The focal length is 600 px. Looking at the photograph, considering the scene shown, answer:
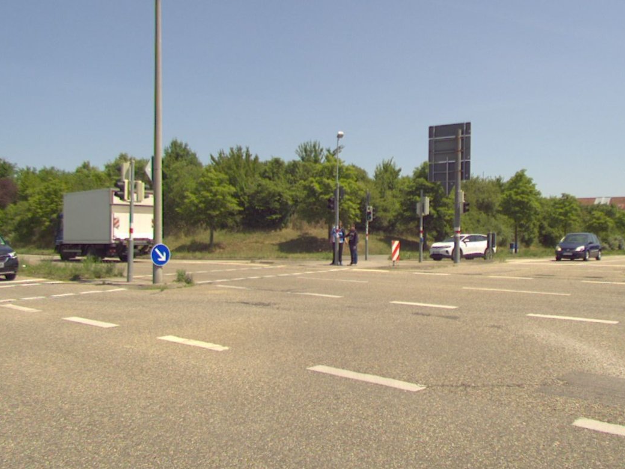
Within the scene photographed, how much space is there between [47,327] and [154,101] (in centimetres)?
860

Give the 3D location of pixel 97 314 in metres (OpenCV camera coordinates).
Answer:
(-3.97, 1.43, 11.36)

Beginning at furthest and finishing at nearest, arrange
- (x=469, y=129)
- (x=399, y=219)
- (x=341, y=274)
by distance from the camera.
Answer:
(x=399, y=219) > (x=469, y=129) > (x=341, y=274)

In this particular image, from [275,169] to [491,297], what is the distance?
41.0m

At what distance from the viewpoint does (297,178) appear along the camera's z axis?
52802 millimetres

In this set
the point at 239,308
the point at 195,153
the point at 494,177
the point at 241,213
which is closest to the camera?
the point at 239,308

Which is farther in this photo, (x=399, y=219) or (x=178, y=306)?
(x=399, y=219)

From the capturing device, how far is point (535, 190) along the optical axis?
145ft

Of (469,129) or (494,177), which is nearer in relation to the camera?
(469,129)

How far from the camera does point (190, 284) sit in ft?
57.0

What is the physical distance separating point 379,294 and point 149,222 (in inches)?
722

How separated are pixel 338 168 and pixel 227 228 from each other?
37.1ft

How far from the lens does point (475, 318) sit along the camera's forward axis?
1011cm

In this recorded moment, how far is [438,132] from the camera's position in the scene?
29528 millimetres

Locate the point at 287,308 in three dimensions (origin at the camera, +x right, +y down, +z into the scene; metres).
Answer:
(-0.47, 1.38, 11.67)

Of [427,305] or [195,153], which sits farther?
[195,153]

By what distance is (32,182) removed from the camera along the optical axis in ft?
236

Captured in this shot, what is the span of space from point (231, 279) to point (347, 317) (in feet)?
32.6

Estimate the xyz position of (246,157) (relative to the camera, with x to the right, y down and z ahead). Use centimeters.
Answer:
(-593, -670, 5424)

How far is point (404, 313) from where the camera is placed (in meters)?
10.7

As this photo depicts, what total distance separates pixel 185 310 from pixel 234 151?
43.5 meters

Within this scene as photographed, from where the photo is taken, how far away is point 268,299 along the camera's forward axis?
44.7 feet

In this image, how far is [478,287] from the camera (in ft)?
50.2
